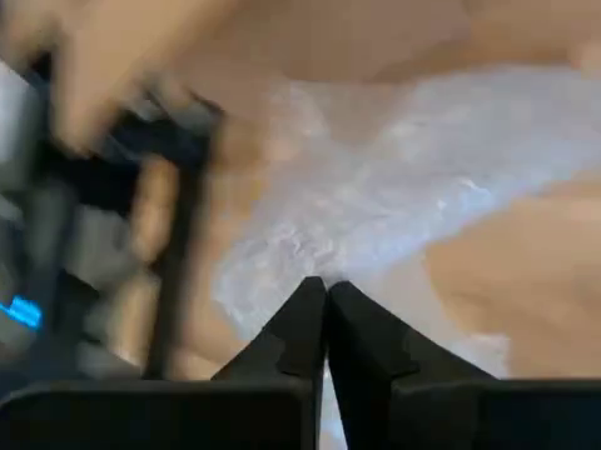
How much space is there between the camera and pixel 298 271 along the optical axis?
1.557 ft

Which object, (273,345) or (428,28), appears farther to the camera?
(428,28)

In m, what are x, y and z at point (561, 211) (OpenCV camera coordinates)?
(0.204, -0.010, 0.321)

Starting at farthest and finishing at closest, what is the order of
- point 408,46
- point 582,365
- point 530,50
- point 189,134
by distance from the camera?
1. point 189,134
2. point 408,46
3. point 530,50
4. point 582,365

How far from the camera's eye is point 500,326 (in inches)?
13.09

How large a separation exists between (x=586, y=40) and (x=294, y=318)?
384 mm

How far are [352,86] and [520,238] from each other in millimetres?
254

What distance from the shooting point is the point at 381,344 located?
0.068 m

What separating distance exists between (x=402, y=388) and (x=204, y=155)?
602 millimetres

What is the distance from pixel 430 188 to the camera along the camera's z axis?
39.1 centimetres

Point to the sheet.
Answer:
[428, 175]

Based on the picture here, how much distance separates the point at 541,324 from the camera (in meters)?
0.315

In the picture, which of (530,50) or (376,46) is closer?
(530,50)

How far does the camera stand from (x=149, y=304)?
2.066 ft

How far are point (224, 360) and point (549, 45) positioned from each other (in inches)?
19.16

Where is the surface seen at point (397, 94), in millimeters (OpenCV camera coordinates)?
(104, -140, 437)

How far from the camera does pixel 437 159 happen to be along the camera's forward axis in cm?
39.4

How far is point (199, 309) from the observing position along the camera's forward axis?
0.577 metres
